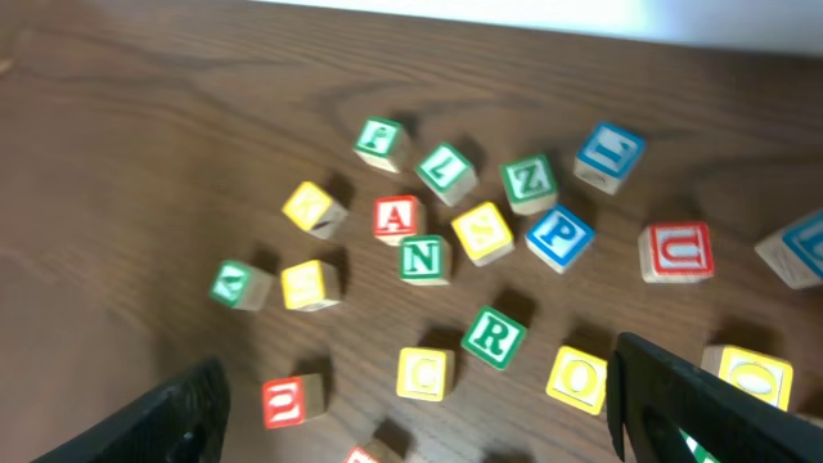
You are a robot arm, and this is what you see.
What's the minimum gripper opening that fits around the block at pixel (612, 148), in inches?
About 1.2 in across.
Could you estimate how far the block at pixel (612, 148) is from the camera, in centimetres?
The block at pixel (612, 148) sits about 26.1 cm away.
